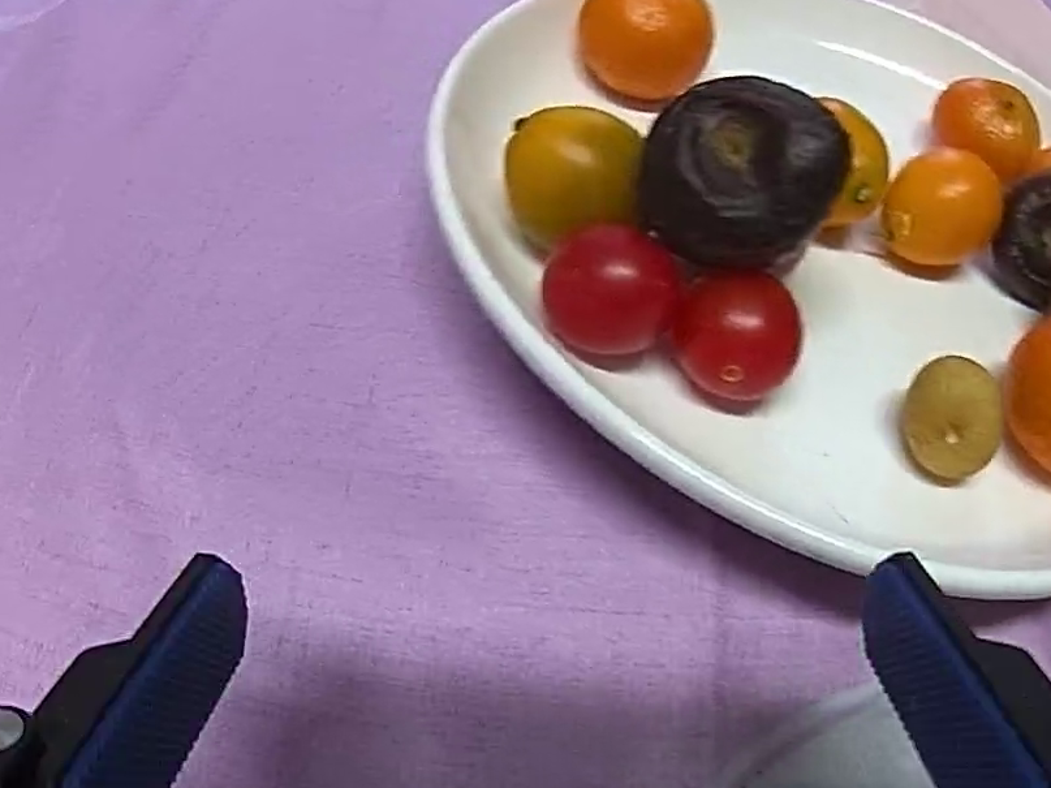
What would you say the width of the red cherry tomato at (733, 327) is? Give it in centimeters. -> 2.9
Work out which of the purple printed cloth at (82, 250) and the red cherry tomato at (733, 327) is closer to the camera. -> red cherry tomato
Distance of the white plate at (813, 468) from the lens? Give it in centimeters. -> 17.4
